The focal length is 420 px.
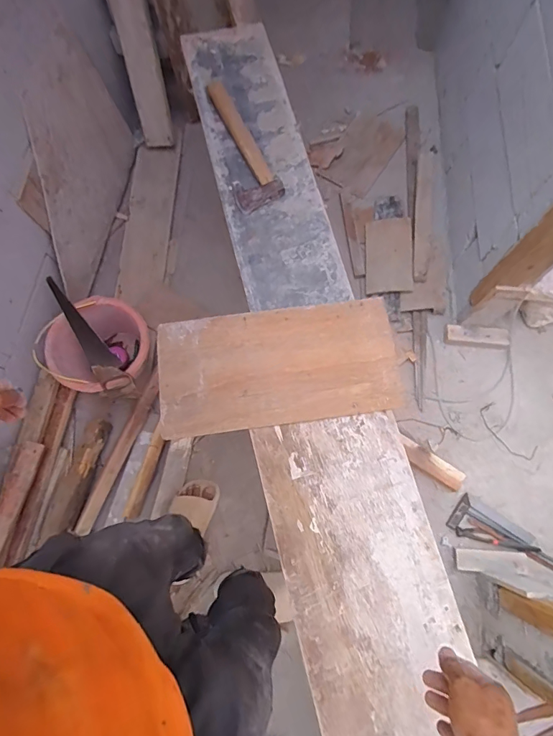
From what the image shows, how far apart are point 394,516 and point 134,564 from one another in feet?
1.327

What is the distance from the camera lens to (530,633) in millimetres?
934

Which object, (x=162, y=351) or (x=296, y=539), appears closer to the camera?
(x=296, y=539)

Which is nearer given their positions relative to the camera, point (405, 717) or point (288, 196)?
point (405, 717)

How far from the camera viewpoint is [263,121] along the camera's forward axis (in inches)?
34.70

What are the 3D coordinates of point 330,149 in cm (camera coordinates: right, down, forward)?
(20.2, -82.4, 157.8)

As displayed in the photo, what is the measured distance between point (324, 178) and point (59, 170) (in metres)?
0.887

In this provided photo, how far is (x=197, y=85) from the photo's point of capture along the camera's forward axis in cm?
92.6

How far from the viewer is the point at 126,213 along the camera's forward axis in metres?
1.594

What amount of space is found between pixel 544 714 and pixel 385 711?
852 millimetres

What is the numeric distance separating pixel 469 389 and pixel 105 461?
117.9 cm

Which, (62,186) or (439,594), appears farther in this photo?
(62,186)

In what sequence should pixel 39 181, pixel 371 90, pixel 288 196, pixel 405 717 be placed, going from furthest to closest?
pixel 371 90 > pixel 39 181 > pixel 288 196 > pixel 405 717

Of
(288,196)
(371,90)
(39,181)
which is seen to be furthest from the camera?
(371,90)

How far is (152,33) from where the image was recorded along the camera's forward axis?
131.5 cm

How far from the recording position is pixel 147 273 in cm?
145.6

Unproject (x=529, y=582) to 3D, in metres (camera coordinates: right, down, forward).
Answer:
(0.696, 0.589, 1.151)

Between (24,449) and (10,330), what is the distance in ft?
1.139

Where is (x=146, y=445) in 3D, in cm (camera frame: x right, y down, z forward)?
(-41.5, 24.6, 133.3)

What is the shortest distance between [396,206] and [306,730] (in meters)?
1.631

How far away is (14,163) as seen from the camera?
1.074 metres

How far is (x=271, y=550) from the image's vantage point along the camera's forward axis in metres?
1.242

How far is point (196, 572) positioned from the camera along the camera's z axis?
121.1cm
